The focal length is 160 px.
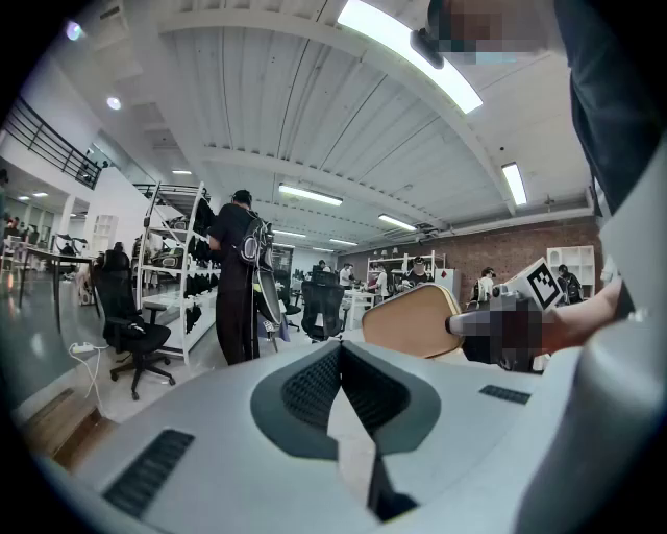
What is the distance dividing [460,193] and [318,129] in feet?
8.989

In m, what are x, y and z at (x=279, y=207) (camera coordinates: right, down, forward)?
(-1.520, -1.525, 3.887)

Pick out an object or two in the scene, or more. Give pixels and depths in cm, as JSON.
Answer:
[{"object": "container", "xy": [411, 321], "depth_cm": 23.5}]

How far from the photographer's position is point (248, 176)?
2.551 meters

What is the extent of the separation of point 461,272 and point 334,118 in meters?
4.262

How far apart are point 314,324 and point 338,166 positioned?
2379 millimetres

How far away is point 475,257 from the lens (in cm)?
316.6

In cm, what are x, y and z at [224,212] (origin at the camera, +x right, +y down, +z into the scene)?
(-86.1, -40.0, 101.9)

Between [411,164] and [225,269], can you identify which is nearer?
[225,269]

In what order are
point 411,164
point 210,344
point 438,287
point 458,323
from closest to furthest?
point 458,323, point 438,287, point 210,344, point 411,164

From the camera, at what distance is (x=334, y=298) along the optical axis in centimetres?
178.9

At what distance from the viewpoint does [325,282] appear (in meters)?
1.776

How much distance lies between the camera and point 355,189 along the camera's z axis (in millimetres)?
2777

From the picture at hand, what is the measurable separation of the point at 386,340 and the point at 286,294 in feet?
8.331

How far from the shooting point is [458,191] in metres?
2.379

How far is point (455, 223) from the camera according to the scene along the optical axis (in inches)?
148.02

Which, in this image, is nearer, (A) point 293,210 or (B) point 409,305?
(B) point 409,305

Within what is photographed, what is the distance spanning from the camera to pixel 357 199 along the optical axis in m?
3.078
